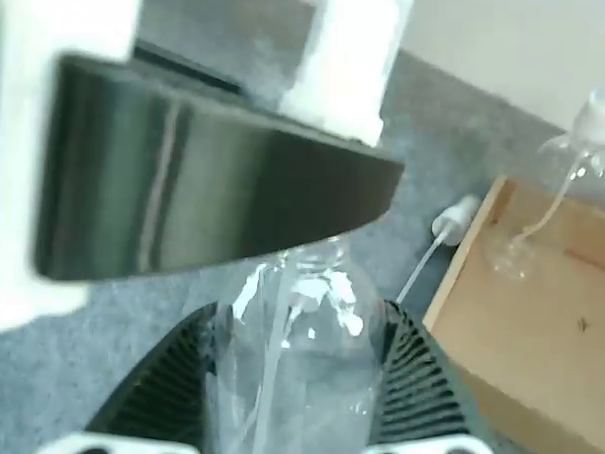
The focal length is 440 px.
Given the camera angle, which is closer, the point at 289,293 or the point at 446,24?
the point at 289,293

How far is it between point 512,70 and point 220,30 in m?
0.326

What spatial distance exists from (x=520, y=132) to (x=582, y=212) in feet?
0.478

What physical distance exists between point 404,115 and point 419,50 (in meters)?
0.124

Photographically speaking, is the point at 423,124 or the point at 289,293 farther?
the point at 423,124

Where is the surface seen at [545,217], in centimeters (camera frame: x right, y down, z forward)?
(14.9, -0.6, 27.0)

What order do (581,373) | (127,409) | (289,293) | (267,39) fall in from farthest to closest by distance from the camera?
(267,39) > (581,373) > (289,293) > (127,409)

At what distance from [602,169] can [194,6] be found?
51.6cm

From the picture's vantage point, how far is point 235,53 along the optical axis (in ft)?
1.608

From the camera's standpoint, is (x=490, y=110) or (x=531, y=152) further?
(x=490, y=110)

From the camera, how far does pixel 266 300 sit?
0.346ft

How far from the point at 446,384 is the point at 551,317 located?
22.4 cm

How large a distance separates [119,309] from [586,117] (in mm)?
271

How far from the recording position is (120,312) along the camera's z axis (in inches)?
10.43

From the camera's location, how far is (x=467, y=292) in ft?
0.920

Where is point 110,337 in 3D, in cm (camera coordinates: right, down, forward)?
(-10.7, 6.2, 25.4)

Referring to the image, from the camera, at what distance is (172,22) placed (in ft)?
1.761

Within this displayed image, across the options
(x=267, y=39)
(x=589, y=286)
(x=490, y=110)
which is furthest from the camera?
(x=267, y=39)

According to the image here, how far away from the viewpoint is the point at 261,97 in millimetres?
432

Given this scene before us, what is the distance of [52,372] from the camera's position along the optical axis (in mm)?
239

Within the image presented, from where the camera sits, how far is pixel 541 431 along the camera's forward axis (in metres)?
0.202

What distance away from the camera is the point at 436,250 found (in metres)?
0.306

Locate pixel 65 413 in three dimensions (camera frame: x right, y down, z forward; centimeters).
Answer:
(-11.7, 9.2, 22.5)
